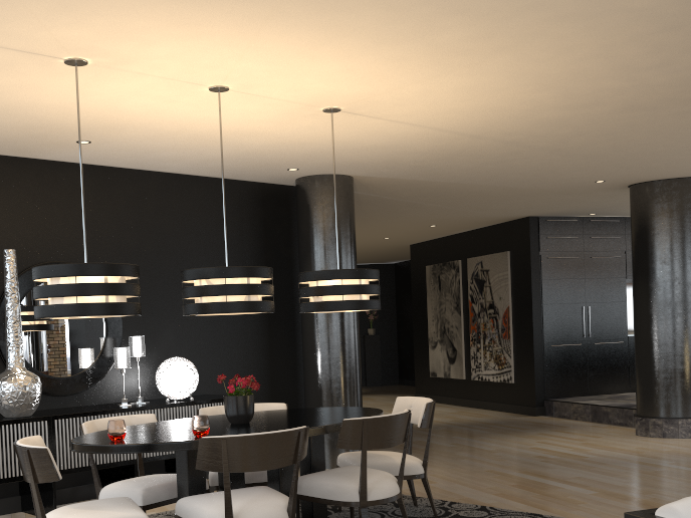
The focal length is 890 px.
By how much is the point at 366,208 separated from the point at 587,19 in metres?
6.42

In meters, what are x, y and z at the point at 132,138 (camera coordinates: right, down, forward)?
(-1.54, -0.86, 6.48)

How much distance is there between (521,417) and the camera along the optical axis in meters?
12.0

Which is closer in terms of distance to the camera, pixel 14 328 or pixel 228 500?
pixel 228 500

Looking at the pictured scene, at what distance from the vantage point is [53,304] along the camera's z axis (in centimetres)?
434

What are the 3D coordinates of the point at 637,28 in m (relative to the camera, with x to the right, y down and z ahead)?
(1.45, -1.14, 4.59)

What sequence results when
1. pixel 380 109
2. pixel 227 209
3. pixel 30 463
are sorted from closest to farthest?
pixel 30 463
pixel 380 109
pixel 227 209

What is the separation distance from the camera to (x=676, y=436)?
9274 mm

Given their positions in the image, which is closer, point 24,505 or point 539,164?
point 24,505

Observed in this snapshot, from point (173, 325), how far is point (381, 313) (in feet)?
40.6

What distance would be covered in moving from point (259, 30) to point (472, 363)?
9.88 meters

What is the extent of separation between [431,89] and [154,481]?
2.89 metres

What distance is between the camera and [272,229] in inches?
339

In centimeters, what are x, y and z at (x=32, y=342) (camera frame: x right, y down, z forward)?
(-243, 65, 682)

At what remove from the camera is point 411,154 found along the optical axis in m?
7.54

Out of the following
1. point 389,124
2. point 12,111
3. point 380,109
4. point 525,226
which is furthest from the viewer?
point 525,226

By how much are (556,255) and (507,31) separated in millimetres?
8134

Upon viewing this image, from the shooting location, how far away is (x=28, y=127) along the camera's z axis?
605 cm

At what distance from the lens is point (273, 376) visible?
8.46m

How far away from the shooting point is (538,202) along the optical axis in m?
10.9

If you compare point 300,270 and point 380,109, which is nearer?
point 380,109

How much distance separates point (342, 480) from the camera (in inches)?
197

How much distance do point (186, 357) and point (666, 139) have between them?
444cm
